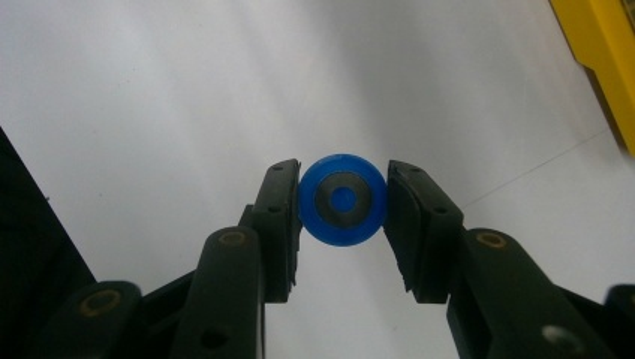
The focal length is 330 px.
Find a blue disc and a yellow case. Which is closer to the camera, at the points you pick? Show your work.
Blue disc: at (342, 184), depth: about 9.1 cm
Yellow case: at (596, 20), depth: about 17.8 cm
Depths: 9.1 < 17.8
Closer to the camera: blue disc
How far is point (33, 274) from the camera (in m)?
0.256
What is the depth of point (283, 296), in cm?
7.9
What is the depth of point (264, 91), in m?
0.195
